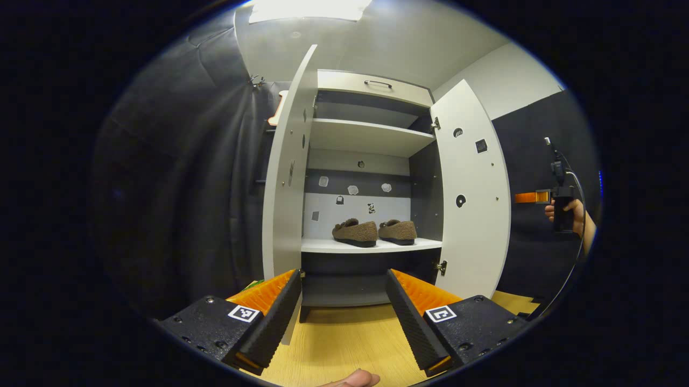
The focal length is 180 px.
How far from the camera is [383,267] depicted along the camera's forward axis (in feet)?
2.385

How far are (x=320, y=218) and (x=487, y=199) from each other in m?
0.633

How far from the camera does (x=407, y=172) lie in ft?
2.621

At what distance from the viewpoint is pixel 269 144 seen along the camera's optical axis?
0.792 metres

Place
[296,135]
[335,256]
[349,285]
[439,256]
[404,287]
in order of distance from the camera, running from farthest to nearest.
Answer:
1. [335,256]
2. [349,285]
3. [439,256]
4. [296,135]
5. [404,287]

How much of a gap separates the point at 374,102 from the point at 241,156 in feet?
2.284

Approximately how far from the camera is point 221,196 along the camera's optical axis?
2.097 feet

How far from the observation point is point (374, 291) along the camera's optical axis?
1.699ft

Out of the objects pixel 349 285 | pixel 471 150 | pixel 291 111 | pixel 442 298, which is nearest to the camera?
pixel 442 298

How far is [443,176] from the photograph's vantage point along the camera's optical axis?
511mm

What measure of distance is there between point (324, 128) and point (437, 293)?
61.5cm

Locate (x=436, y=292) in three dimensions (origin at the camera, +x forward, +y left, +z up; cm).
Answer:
(9.0, -6.4, -7.6)

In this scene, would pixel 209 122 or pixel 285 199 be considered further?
pixel 209 122

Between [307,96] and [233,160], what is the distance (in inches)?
23.67

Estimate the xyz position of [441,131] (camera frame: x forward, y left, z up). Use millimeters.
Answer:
(508, -346, 265)

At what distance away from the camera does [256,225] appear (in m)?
0.755

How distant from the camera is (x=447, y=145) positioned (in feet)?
1.586

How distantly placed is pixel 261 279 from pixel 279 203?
0.768 m

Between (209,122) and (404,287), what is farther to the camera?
(209,122)

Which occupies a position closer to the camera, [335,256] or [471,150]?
[471,150]

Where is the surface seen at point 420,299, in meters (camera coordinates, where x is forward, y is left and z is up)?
(0.086, -0.050, -0.076)

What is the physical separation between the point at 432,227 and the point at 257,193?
79.8 cm

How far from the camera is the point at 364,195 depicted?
0.771 m
